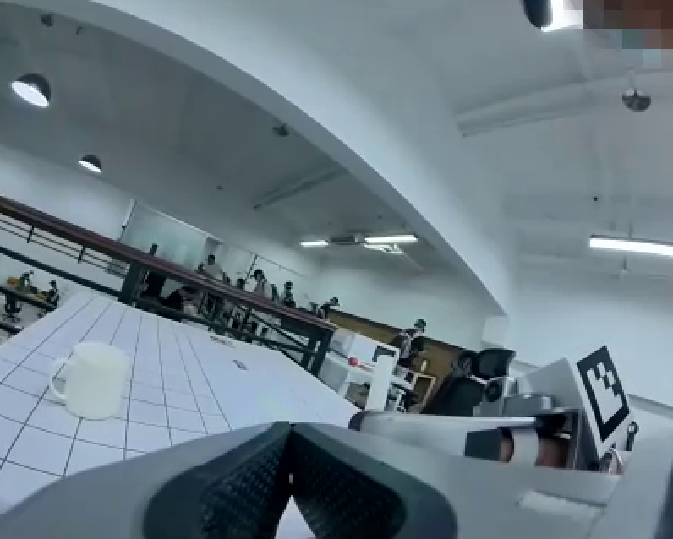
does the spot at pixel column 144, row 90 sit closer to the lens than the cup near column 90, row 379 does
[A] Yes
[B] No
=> B
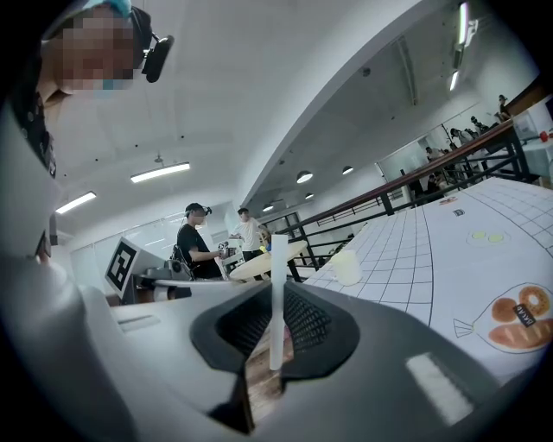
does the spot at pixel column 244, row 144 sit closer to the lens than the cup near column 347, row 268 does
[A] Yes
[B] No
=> B
